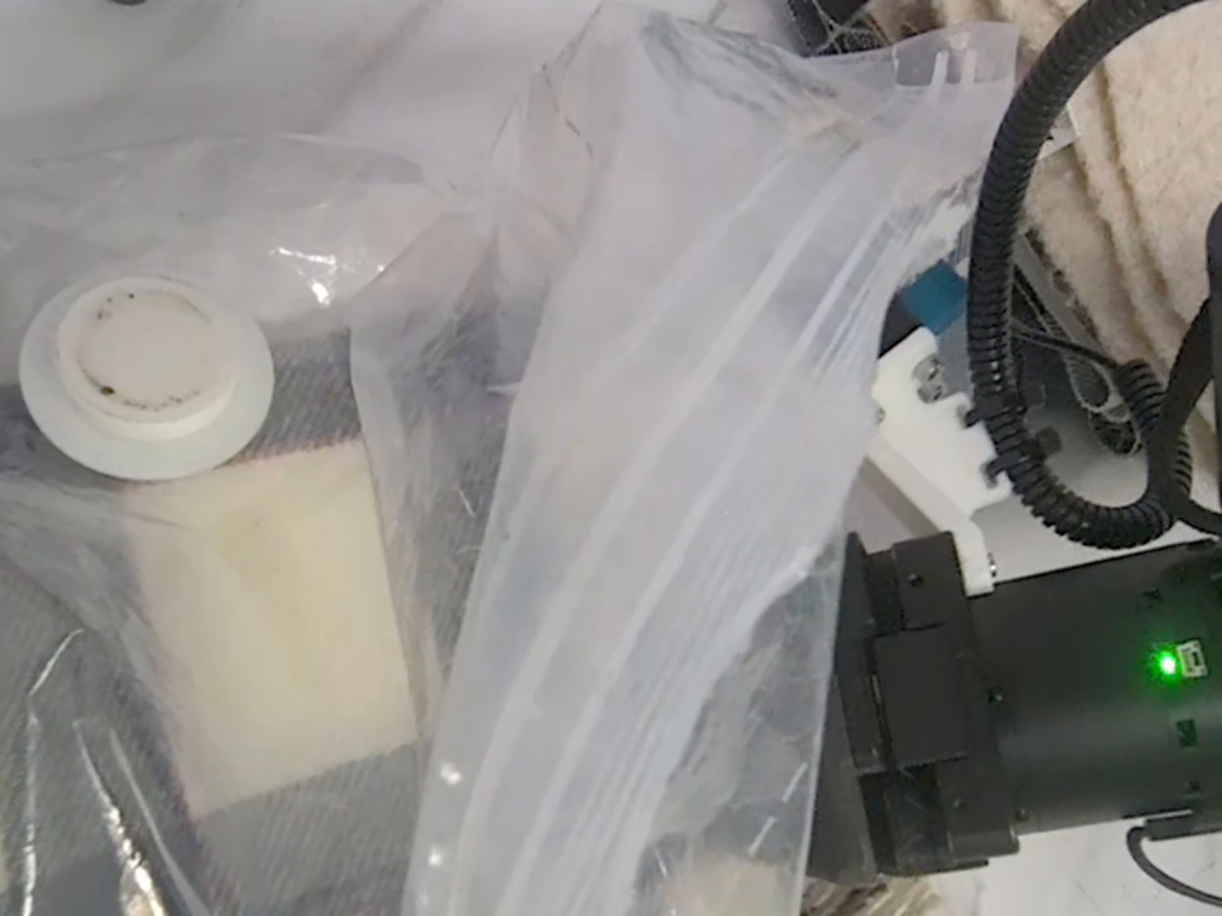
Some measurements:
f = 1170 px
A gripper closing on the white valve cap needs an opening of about 68 millimeters.
